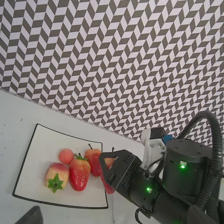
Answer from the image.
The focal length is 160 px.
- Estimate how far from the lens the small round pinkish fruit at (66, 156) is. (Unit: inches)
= 18.4
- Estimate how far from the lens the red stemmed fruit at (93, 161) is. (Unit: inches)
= 18.7
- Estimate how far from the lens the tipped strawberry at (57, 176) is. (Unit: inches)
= 15.4
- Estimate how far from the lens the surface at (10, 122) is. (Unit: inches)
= 18.9
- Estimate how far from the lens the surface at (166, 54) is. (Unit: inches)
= 22.9
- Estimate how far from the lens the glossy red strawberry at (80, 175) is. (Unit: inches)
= 16.5
